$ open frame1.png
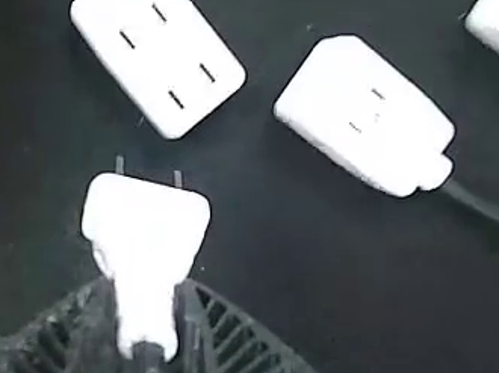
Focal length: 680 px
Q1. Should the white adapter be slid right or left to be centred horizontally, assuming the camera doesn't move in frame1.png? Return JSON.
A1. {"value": "left"}

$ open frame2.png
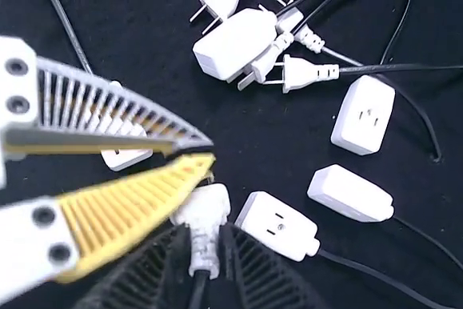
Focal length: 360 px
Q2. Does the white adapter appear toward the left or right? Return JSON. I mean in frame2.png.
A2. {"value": "right"}

